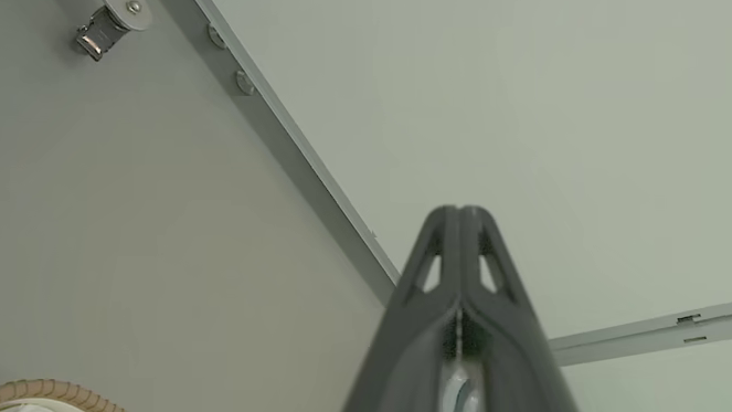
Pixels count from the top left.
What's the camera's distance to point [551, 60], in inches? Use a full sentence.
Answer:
The camera is separated from point [551, 60] by 23.7 inches.
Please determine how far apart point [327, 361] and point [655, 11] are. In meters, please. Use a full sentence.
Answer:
The actual distance between point [327, 361] and point [655, 11] is close to 0.625 meters.
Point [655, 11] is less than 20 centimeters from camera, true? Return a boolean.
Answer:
False
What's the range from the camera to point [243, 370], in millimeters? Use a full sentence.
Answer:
The depth of point [243, 370] is 673 millimeters.
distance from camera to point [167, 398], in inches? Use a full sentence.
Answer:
The depth of point [167, 398] is 23.0 inches.
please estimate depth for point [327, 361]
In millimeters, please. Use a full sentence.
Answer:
The estimated depth of point [327, 361] from the camera is 799 millimeters.
